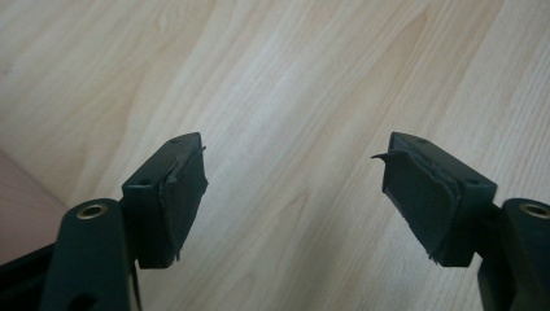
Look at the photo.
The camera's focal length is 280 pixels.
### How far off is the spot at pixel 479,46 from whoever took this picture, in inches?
6.8 in.

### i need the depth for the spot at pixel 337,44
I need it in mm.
182 mm.

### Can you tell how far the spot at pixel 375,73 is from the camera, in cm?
17.1 cm.

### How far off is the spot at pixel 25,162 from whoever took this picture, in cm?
17.3 cm.

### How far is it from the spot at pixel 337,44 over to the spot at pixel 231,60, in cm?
7.0 cm.

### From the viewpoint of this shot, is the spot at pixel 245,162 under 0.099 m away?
No.

